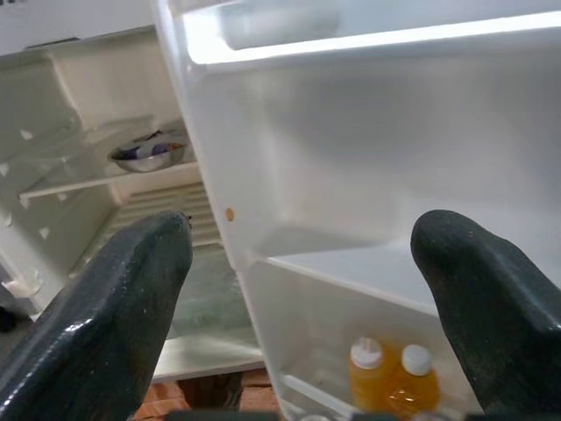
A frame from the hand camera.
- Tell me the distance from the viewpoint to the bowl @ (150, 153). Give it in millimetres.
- approximately 569 mm
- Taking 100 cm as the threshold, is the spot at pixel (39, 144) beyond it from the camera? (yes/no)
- no
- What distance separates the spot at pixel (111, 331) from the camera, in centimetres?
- approximately 6.0 cm
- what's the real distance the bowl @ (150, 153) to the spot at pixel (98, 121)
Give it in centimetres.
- approximately 34.1 cm
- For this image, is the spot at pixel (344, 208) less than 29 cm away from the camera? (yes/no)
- no
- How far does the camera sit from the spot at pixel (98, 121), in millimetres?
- approximately 813 mm
